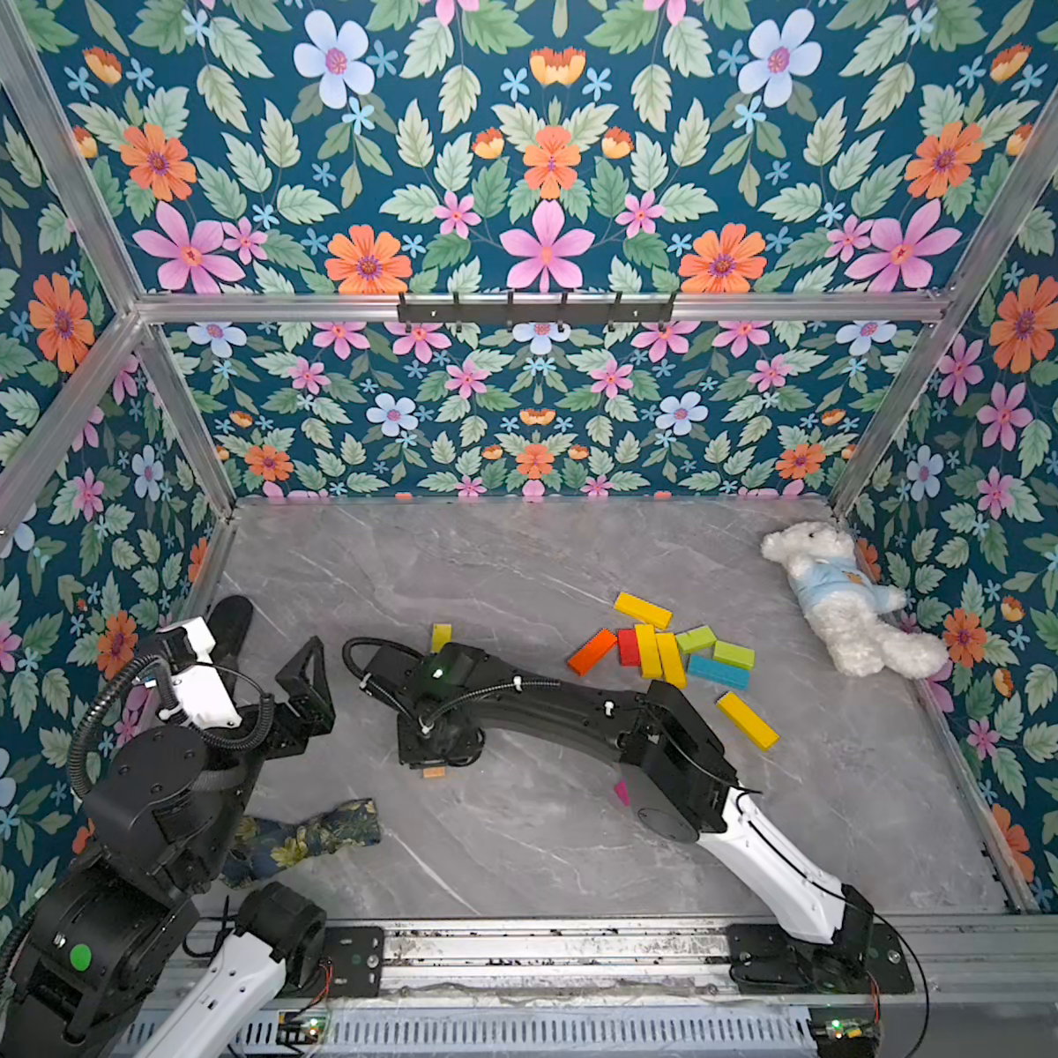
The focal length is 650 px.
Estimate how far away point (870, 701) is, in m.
0.966
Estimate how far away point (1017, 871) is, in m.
0.861
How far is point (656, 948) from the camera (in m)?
0.762
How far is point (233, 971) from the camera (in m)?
0.609
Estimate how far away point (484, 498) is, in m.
1.265
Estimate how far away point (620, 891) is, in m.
0.805
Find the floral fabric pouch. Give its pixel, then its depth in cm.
(259, 848), 79.8 cm
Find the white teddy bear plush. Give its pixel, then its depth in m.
(837, 591), 0.985 m
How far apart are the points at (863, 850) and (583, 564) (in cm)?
57.4
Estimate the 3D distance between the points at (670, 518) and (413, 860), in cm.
73.8
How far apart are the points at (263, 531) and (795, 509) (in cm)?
99.9
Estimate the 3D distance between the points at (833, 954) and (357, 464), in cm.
99.7
